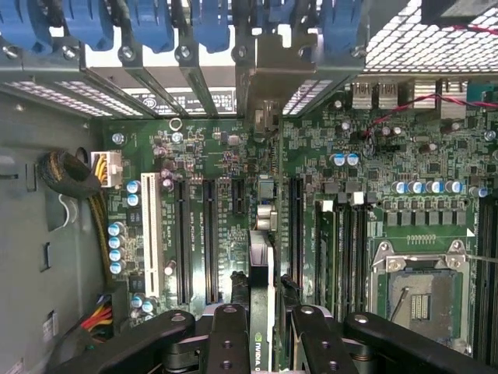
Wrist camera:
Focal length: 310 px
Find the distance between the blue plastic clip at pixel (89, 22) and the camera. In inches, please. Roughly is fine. roughly 4 in
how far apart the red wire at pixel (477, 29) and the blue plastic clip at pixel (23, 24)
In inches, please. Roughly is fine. roughly 6 in
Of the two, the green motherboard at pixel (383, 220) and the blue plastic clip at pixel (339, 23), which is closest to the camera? the blue plastic clip
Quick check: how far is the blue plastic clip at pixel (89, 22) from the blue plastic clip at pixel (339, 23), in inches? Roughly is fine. roughly 3 in
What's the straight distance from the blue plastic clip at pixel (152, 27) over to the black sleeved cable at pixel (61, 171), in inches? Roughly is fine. roughly 4 in
